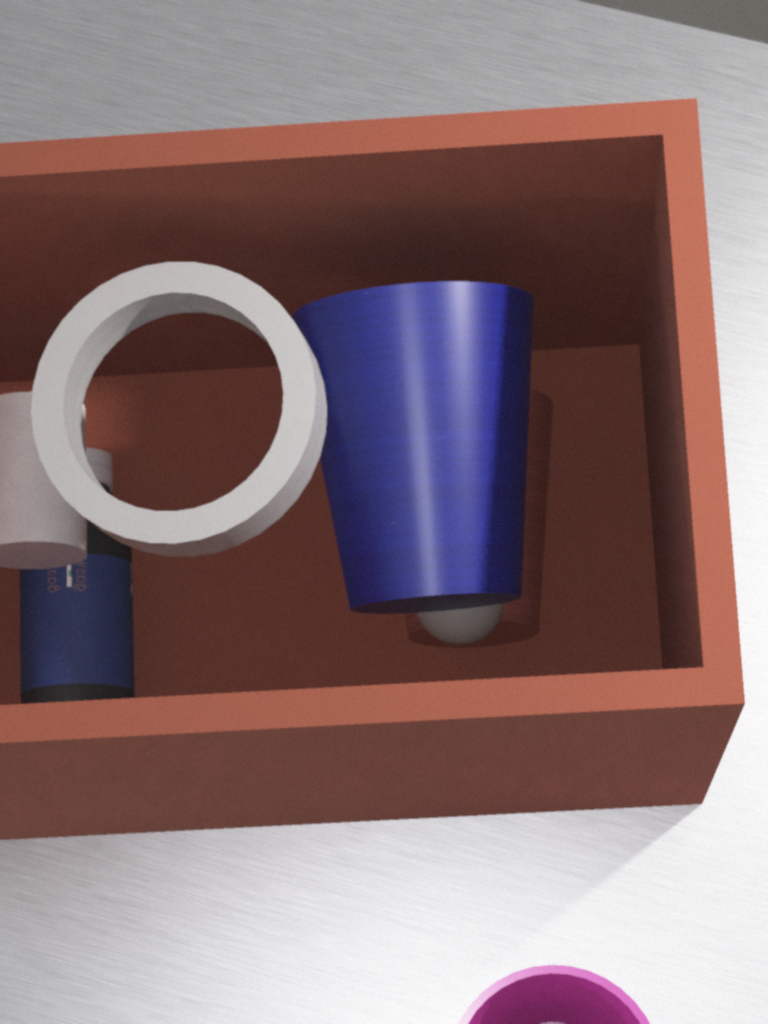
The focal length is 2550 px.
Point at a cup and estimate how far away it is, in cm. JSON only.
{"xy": [425, 440], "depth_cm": 86.1}
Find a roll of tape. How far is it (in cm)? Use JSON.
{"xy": [109, 326], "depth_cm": 87.6}
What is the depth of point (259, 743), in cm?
81.3
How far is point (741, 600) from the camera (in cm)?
101.2
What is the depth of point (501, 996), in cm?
89.3
